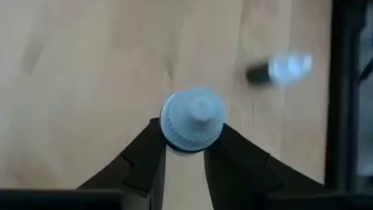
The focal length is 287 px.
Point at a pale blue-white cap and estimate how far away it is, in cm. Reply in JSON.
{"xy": [192, 120], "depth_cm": 7.7}
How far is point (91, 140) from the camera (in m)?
0.17
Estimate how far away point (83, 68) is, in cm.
17.7
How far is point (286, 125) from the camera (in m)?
0.22
